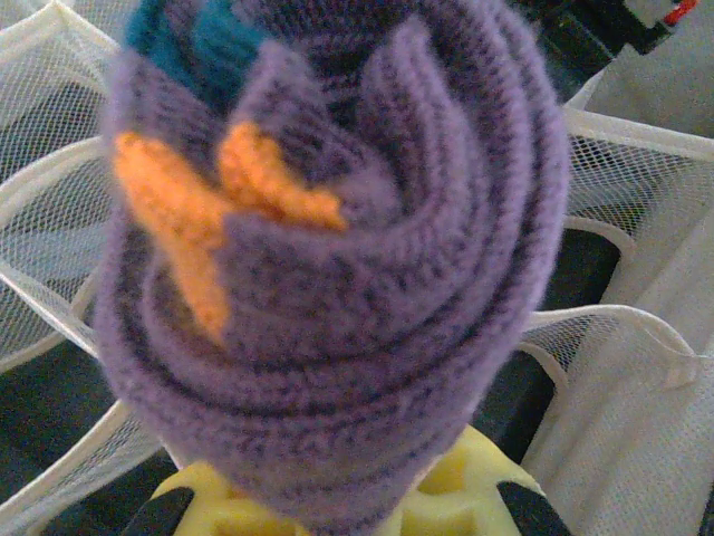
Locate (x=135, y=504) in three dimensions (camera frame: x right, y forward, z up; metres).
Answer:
(-0.080, 0.160, -0.087)

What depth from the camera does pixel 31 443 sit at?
0.171 m

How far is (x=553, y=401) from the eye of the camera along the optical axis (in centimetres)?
17.3

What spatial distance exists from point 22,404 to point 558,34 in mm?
234

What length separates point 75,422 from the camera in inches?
6.88

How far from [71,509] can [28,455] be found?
0.030m

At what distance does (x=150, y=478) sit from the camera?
0.536ft

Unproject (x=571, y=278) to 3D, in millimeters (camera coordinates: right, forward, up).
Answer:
(103, 204, -4)

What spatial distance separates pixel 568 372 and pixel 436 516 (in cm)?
13.2

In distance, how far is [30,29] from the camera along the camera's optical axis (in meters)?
0.163

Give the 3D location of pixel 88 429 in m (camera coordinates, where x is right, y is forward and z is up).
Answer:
(-0.105, 0.174, -0.064)

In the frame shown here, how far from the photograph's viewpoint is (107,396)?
0.586 feet

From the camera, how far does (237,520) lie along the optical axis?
0.197 ft

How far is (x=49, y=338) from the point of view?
18.6 cm

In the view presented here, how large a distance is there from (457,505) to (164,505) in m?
0.039

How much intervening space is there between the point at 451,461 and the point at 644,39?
118 millimetres

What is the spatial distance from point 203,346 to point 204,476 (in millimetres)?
26

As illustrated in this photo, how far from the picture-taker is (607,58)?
121 mm
